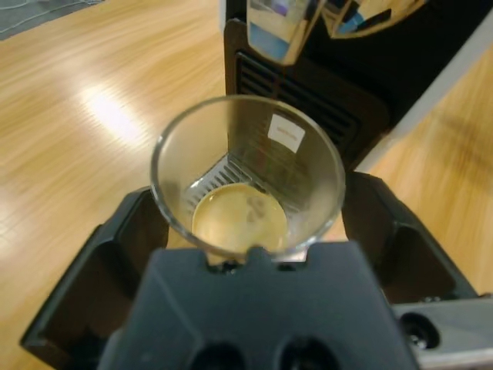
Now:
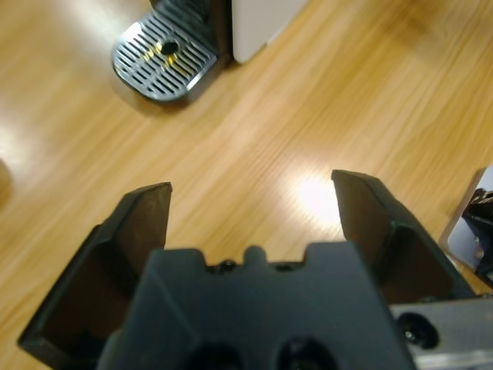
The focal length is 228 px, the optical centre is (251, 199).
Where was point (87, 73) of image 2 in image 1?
hidden
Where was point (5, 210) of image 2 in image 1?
out of view
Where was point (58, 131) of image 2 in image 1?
hidden
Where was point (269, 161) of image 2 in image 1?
hidden
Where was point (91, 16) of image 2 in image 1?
[139, 147]
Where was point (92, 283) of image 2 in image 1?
on the gripper
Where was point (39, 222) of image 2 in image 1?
out of view
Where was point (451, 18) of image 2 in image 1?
out of view
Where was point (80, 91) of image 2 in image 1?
hidden
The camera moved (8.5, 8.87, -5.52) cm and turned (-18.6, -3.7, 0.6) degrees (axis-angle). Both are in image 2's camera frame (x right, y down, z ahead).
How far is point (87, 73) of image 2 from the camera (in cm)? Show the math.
Same point in image 1: hidden, so can't triangulate
Depth ≈ 23.0 cm
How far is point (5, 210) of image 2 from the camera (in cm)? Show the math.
Same point in image 1: out of view, so can't triangulate
Depth ≈ 20.5 cm
